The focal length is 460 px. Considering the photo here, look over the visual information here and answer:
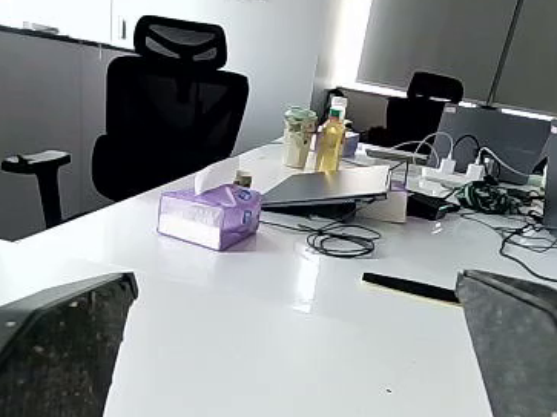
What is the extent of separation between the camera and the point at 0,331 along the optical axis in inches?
2.51

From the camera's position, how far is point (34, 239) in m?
0.53

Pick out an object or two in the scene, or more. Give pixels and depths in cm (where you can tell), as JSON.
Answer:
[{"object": "purple tissue box", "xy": [210, 216], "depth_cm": 57.9}, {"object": "black office chair", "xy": [168, 103]}]

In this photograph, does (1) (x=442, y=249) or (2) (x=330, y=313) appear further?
(1) (x=442, y=249)

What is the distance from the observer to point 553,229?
93.6 centimetres

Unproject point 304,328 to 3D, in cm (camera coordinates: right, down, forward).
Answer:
(2.5, 11.5, 43.2)

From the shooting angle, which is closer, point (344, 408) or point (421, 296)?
point (344, 408)

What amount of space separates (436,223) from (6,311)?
2.970 ft

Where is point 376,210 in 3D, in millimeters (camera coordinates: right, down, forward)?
(180, 5, 849)

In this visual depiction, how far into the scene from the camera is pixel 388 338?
17.35 inches

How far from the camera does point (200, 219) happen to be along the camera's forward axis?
0.58m

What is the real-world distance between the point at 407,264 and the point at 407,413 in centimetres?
33.7

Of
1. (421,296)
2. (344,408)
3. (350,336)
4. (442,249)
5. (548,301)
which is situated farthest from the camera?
(442,249)

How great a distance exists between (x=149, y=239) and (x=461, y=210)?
2.395 ft

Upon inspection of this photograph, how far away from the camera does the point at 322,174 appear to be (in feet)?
3.30

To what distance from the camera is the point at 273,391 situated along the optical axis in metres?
0.34

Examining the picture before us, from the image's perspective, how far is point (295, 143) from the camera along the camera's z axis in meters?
1.19
